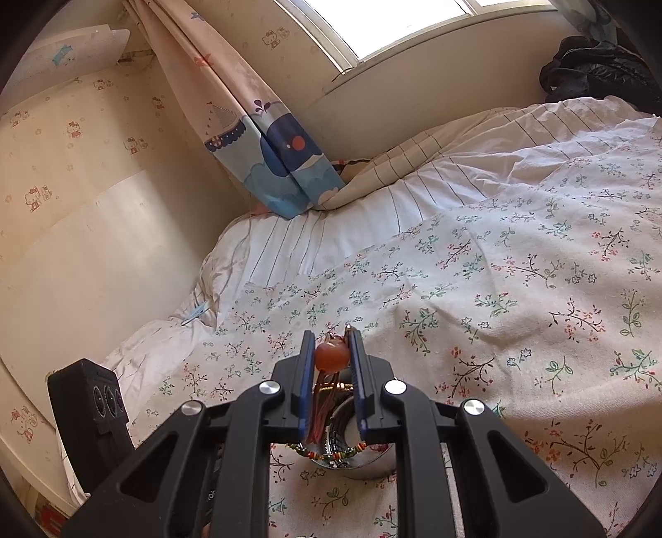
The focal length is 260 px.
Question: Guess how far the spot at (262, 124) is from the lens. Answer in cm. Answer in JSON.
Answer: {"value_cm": 79.1}

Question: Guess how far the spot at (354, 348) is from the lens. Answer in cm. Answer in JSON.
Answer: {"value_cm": 10.5}

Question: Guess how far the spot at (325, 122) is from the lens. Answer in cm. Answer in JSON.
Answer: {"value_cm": 90.0}

